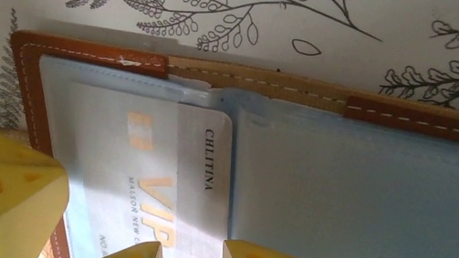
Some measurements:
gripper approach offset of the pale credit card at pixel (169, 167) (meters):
0.018
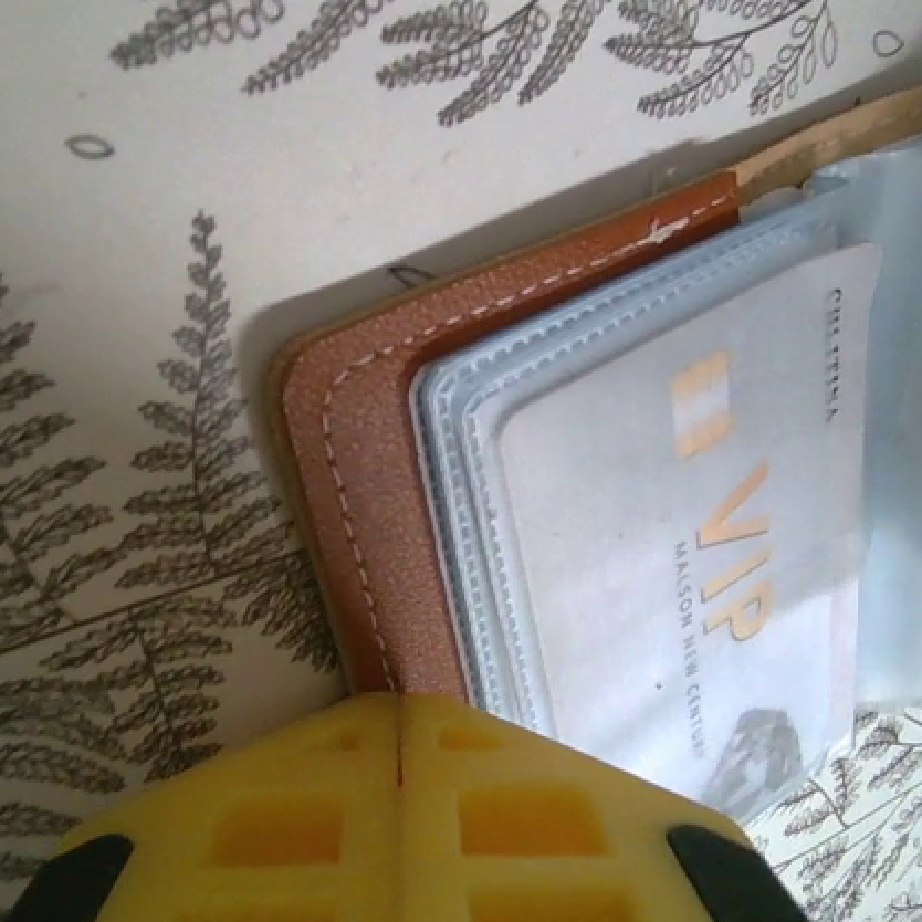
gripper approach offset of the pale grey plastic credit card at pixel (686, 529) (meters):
0.016
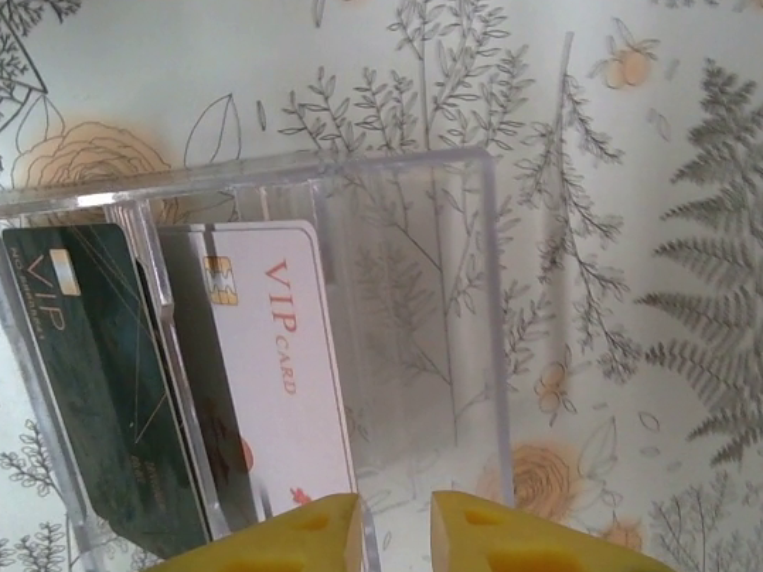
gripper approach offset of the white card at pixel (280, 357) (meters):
0.036
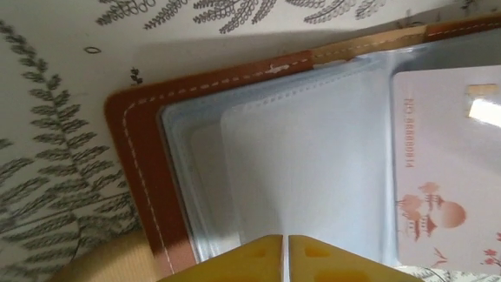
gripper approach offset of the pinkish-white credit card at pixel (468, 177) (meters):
0.028
